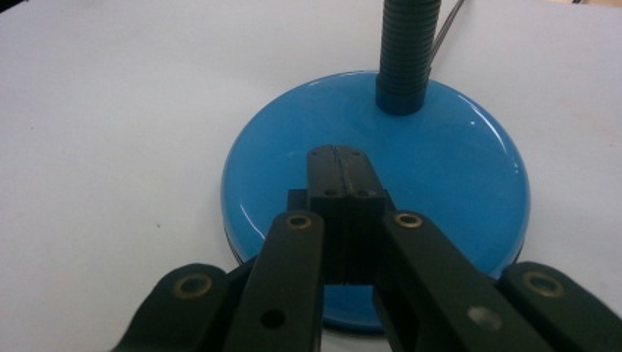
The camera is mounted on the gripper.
the ribbed dark gooseneck or point (258, 99) farther away	Point (258, 99).
camera-to-point (211, 247) distance	15.0 centimeters.
